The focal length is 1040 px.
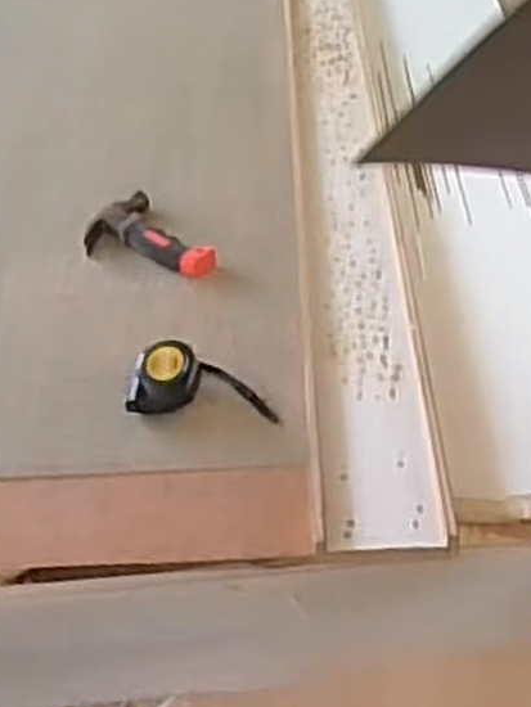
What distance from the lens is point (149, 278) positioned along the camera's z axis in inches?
42.74

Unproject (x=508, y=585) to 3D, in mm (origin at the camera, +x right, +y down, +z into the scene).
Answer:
(329, 310, 1446)

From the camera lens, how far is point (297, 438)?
924 millimetres

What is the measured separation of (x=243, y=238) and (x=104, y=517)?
1.180 ft

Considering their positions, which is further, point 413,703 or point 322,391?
point 413,703

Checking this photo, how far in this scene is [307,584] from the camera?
1437 mm

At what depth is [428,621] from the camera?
144.7cm

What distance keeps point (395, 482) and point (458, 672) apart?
0.673m

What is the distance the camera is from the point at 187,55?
136.5 cm

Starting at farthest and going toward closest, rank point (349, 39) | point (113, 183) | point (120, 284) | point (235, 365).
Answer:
point (349, 39), point (113, 183), point (120, 284), point (235, 365)

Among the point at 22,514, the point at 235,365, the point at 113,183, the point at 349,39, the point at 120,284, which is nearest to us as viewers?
the point at 22,514

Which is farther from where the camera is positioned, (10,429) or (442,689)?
(442,689)

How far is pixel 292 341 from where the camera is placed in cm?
99.1

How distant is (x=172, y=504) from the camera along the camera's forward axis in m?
0.887

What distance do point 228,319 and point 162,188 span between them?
251 millimetres

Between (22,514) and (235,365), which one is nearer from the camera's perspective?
(22,514)

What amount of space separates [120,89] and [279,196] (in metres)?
0.300

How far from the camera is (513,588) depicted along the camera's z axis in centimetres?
144.5

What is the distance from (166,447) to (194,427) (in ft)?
0.101

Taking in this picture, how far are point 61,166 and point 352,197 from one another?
0.347 meters

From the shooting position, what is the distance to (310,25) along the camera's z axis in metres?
1.415

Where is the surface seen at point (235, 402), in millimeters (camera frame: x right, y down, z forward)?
(-27, 43, 951)

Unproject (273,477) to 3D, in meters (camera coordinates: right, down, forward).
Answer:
(0.007, 0.104, 0.902)
